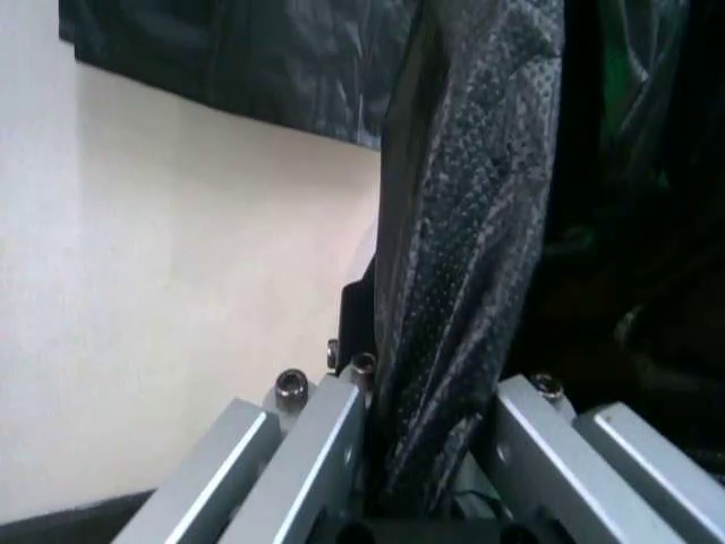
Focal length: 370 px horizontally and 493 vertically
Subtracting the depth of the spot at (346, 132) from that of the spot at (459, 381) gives -0.249 metres.
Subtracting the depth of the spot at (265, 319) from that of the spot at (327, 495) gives -0.346 metres.
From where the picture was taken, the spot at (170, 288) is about 0.352 metres away.
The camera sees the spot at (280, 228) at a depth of 0.384 metres.
